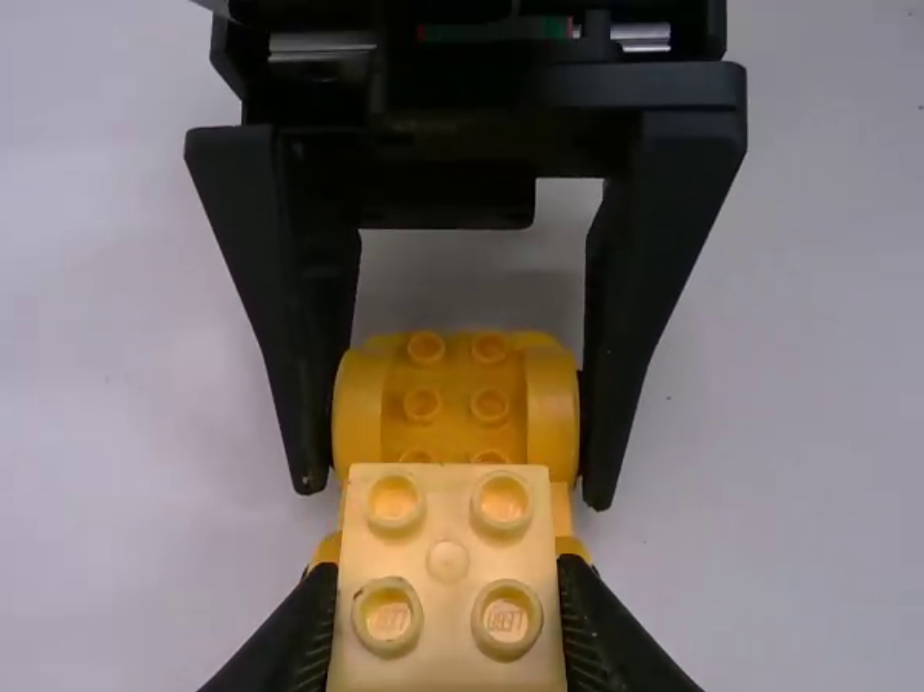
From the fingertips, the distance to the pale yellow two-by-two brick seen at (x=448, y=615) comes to 1.4 centimeters.
